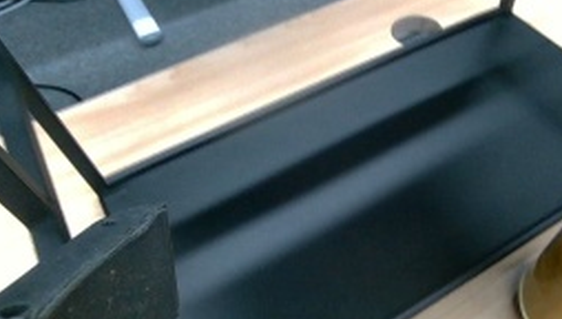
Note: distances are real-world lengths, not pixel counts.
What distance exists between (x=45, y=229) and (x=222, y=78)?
253mm

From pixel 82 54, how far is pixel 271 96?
1.350 meters

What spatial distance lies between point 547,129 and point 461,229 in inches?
4.33

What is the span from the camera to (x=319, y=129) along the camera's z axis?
13.45 inches

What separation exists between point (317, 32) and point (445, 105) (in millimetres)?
146

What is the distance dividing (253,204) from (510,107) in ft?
0.650

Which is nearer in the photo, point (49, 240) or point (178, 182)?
point (49, 240)

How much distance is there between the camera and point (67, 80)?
1493 millimetres

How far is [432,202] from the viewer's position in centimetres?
28.9

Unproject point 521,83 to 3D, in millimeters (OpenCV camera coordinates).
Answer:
(184, -59, 349)

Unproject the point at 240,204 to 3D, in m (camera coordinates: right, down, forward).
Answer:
(-0.024, 0.029, 0.307)

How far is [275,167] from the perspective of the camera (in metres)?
0.323

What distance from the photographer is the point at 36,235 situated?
0.563 feet

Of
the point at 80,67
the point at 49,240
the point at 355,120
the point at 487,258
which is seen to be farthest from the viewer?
the point at 80,67

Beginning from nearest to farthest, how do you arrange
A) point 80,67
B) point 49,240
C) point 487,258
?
point 49,240 < point 487,258 < point 80,67

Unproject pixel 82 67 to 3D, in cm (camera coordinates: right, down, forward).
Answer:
(-57.5, -26.8, 152.9)

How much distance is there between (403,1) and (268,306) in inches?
12.78

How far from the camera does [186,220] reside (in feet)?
0.998

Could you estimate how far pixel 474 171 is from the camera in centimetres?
30.1

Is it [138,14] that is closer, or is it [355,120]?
[355,120]

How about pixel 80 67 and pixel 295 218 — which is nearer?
pixel 295 218

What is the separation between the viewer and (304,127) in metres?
0.344

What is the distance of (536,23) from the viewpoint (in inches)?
16.23
